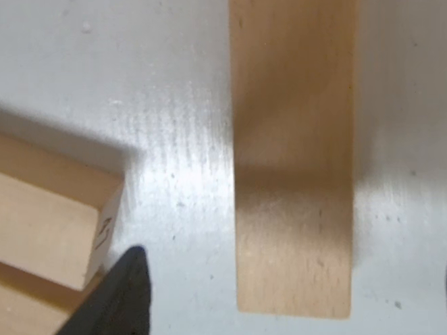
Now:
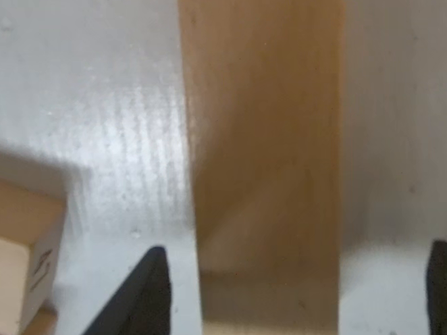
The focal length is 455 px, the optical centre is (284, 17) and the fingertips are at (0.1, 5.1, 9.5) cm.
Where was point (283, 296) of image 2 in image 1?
[305, 256]
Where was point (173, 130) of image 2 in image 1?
[217, 117]
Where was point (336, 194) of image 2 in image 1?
[350, 176]
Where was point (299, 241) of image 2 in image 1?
[319, 212]
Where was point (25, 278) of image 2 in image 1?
[92, 237]
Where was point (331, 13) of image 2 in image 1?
[347, 19]
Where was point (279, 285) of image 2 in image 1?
[302, 247]
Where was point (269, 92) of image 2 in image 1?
[298, 81]
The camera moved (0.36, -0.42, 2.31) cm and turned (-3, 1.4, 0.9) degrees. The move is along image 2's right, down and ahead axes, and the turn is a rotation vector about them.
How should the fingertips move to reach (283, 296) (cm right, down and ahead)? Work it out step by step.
Match in image 1: (305, 256)
Lens distortion: small
With the camera's turn undone = (305, 256) rotated by (3, -1.4, -0.9) degrees = (297, 226)
Shift in y = 226 − 296 = -70 px
Pixels from centre = 226 − 17 = 209 px
Depth = (focal length × move down − pixels from centre × move ahead) ÷ shift = (455 × (-0.42) − 209 × 2.31) ÷ (-70) = (-191.1 − 482.79) ÷ (-70) = -673.89 ÷ (-70) = 9.6 cm
Right of the camera ≈ 0.0 cm
Down from the camera ≈ 5.5 cm
Offset = (right, down, depth) − fingertips = (0.0, 5.5, 9.6) − (0.1, 5.1, 9.5) = (-0.1, 0.4, 0.1) cm
Between the fingers? yes
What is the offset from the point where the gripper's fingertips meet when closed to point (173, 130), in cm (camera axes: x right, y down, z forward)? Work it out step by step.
Match in image 1: (217, 117)
Lens distortion: small
With the camera's turn undone = (217, 117) rotated by (3, -1.4, -0.9) degrees = (208, 94)
Shift in y = 94 − 130 = -36 px
Pixels from centre = 94 − 17 = 77 px
Depth = (focal length × move down − pixels from centre × move ahead) ÷ shift = (455 × (-0.42) − 77 × 2.31) ÷ (-36) = (-191.1 − 177.87) ÷ (-36) = -368.97 ÷ (-36) = 10.2 cm
Right of the camera = (x − centre x) × depth ÷ focal length = (173 − 284) × 10.2 ÷ 455 = -2.5 cm
Down from the camera = (y − centre y) × depth ÷ focal length = (130 − 17) × 10.2 ÷ 455 = 2.5 cm
Offset = (right, down, depth) − fingertips = (-2.5, 2.5, 10.2) − (0.1, 5.1, 9.5) = (-2.6, -2.6, 0.7) cm
Between the fingers? no
